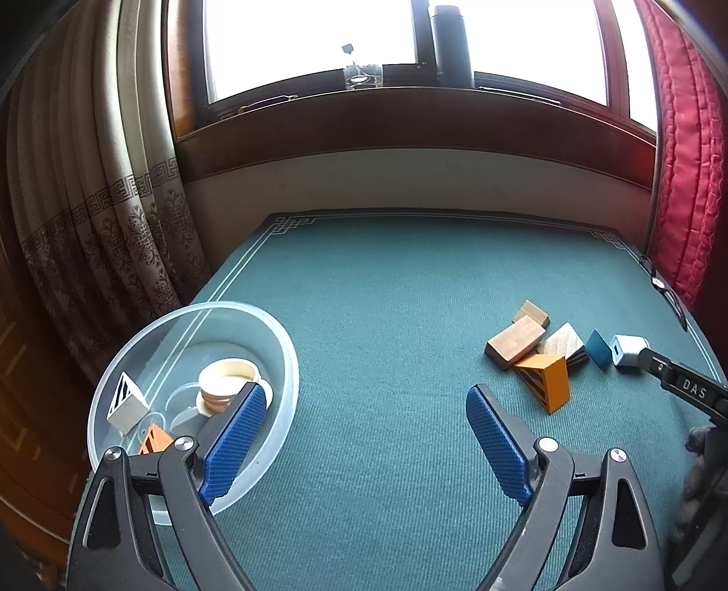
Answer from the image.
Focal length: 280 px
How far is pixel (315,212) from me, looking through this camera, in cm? 52cm
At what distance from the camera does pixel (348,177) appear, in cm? 48cm
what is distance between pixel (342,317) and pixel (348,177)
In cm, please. 31cm
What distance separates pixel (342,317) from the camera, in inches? 11in
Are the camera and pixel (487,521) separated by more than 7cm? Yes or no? yes
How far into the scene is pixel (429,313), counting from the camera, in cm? 28cm
